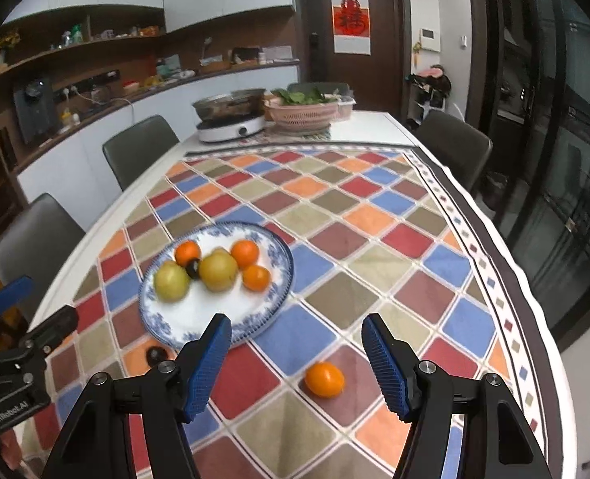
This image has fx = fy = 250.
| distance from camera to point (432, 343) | 225mm |
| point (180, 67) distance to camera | 1686mm |
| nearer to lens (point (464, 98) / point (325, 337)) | point (325, 337) |
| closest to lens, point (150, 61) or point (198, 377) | point (198, 377) |
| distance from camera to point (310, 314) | 271mm |
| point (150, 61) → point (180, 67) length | 305mm |
